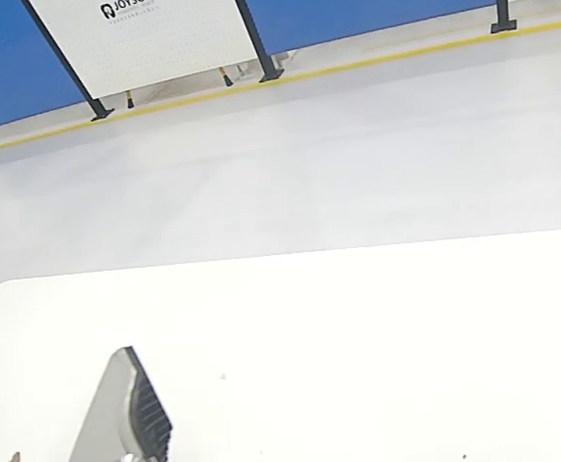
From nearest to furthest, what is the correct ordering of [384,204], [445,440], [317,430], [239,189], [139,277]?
1. [445,440]
2. [317,430]
3. [139,277]
4. [384,204]
5. [239,189]

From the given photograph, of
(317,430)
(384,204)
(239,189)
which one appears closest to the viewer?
(317,430)

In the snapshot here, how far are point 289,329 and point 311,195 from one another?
1658mm

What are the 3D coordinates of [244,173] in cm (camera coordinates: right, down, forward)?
(-15.6, -28.7, 255.8)

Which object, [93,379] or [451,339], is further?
[93,379]

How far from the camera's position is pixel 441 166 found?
6.400ft

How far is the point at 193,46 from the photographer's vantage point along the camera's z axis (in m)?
3.720

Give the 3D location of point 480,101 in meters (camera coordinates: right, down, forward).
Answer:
(0.972, -0.623, 2.267)

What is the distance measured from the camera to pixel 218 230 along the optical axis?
2.188m

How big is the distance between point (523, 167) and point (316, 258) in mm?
1493

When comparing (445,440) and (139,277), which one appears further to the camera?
(139,277)

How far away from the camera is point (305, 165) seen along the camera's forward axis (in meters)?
2.391

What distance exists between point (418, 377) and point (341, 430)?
8.3 centimetres

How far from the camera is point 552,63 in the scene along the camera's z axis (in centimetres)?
231.4

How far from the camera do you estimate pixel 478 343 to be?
392mm

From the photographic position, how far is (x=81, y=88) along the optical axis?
4280 millimetres

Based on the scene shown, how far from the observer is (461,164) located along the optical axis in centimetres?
190.9

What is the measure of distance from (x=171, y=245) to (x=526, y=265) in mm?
1931

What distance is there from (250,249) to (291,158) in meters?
0.710

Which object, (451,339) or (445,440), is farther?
(451,339)

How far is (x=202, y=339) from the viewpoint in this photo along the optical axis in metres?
0.533

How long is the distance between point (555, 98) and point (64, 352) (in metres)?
2.210

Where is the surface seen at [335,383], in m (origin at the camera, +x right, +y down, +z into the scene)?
(0.053, 0.139, 0.418)
